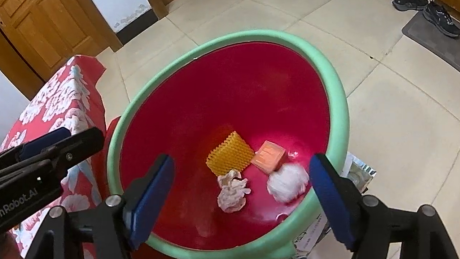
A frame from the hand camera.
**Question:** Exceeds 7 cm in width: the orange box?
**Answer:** no

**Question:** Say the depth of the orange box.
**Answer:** 37.0 cm

